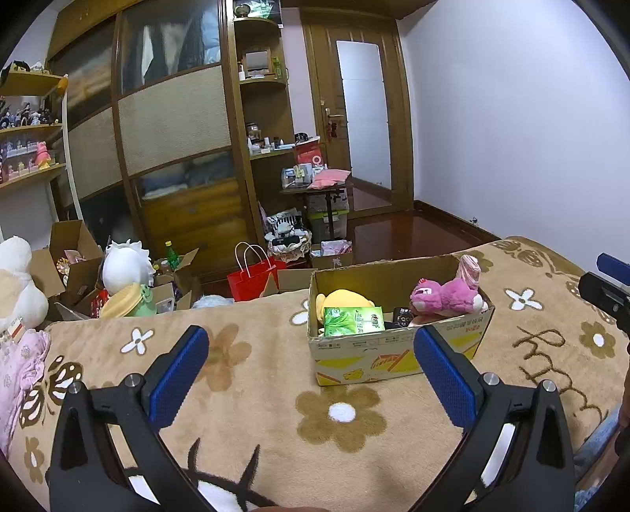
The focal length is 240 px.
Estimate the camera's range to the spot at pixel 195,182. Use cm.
I'd say 125.6 centimeters.

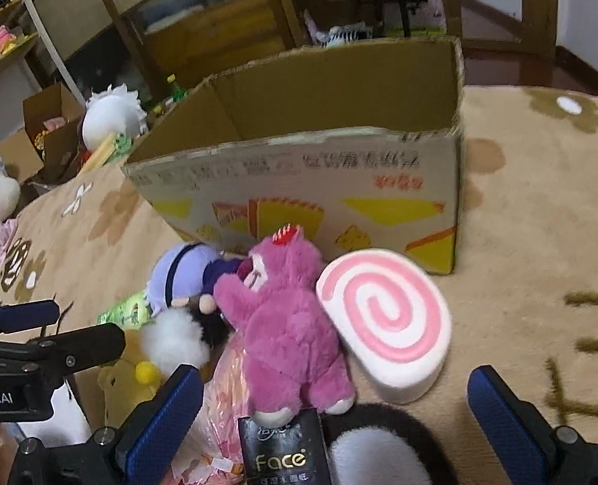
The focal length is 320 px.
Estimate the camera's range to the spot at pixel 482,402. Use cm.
I'd say 8.2 centimeters.

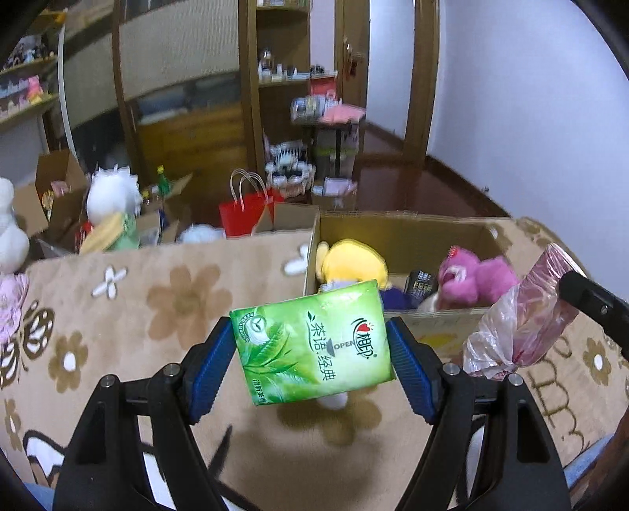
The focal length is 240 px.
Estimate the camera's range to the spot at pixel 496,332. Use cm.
I'd say 12.7 centimeters.

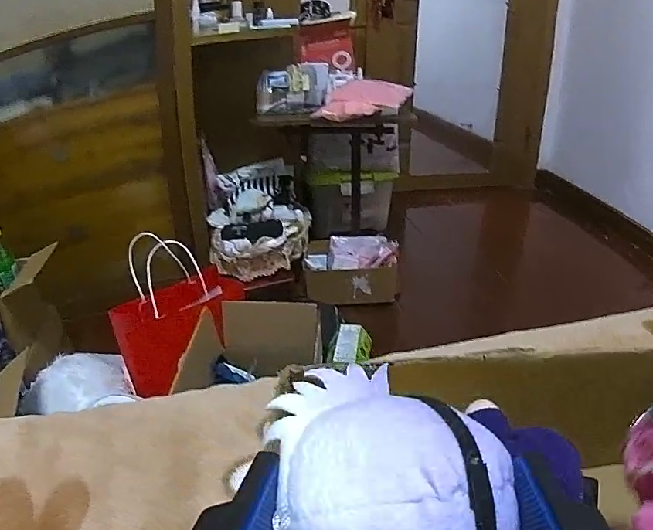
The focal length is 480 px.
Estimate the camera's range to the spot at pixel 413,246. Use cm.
I'd say 161.0 centimeters.

